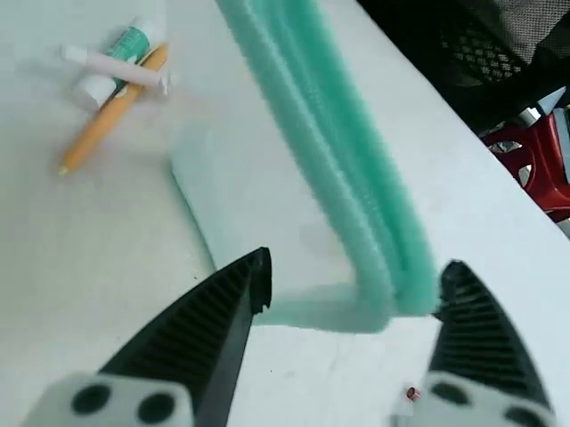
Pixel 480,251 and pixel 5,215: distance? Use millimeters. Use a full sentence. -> Pixel 480,251 and pixel 5,215 are 419 mm apart.
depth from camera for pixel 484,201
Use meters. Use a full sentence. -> Pixel 484,201 is at a depth of 0.462 m.
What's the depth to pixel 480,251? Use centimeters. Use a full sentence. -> Pixel 480,251 sits 43.0 cm from the camera.
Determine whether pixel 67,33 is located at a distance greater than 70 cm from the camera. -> no
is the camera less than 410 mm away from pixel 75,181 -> yes
